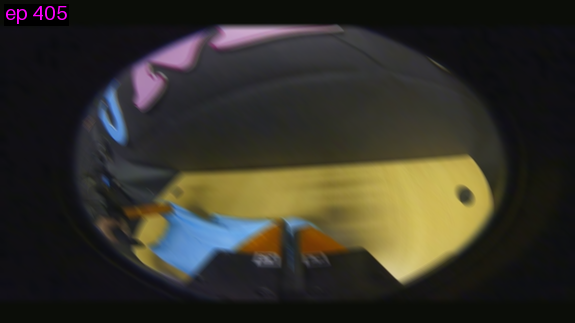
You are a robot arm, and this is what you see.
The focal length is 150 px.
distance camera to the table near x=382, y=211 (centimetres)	21.0
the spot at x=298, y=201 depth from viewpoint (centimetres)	29.6
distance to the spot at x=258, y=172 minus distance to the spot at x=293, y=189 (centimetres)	9.0
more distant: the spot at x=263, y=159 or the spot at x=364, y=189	spot at x=263, y=159
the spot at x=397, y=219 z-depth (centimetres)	18.2
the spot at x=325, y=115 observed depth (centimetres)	20.7
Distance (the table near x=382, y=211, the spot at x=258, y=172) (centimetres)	34.3
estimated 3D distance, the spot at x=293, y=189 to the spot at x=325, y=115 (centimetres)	20.2
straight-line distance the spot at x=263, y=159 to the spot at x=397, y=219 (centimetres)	32.9
